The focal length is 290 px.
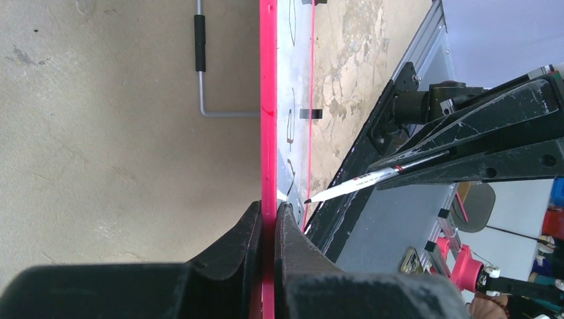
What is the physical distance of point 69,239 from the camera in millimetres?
235

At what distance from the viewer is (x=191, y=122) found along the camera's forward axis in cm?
29.3

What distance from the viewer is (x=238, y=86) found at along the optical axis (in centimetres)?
32.4

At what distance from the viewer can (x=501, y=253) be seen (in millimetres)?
2226

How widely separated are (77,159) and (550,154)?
33.9cm

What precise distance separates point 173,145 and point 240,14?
16.0cm

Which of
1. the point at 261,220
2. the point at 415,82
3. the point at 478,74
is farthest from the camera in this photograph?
the point at 478,74

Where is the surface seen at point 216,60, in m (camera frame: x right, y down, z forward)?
(-0.074, -0.107, 0.300)

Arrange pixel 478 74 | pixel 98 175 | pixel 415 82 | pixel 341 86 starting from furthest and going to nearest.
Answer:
pixel 478 74 → pixel 415 82 → pixel 341 86 → pixel 98 175

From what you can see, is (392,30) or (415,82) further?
(415,82)

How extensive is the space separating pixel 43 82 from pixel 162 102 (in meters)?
0.087

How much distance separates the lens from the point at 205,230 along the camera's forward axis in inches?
12.75

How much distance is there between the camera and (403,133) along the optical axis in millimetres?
590

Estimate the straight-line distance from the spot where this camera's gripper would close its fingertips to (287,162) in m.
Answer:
0.028

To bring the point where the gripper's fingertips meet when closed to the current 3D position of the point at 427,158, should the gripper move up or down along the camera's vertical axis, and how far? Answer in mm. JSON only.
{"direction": "up", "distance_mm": 27}

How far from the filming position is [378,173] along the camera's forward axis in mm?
231

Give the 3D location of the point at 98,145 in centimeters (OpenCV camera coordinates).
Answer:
(-15.9, -1.4, 23.9)

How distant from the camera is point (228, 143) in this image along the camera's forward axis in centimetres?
32.6

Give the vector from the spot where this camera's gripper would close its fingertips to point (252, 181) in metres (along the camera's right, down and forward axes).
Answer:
(-0.035, 0.001, 0.212)

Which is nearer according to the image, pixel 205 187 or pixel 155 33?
pixel 155 33

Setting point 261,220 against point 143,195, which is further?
point 143,195

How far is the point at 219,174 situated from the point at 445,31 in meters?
0.683

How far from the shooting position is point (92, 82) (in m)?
0.229

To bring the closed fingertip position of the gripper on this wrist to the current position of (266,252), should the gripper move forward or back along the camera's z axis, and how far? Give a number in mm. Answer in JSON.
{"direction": "back", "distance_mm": 30}

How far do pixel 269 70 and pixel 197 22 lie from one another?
0.213 m

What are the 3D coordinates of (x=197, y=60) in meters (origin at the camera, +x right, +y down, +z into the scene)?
(-0.089, -0.102, 0.284)

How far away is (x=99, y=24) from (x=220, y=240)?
0.751 ft
